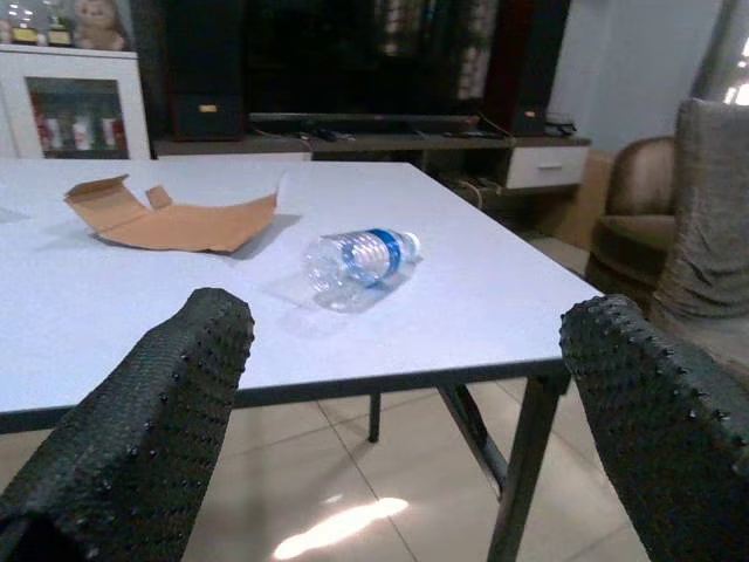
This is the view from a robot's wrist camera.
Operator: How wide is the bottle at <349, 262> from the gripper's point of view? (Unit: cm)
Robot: 5.3
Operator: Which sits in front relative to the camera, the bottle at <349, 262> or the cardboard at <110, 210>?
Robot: bottle
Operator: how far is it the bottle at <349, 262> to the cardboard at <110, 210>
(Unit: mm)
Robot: 289
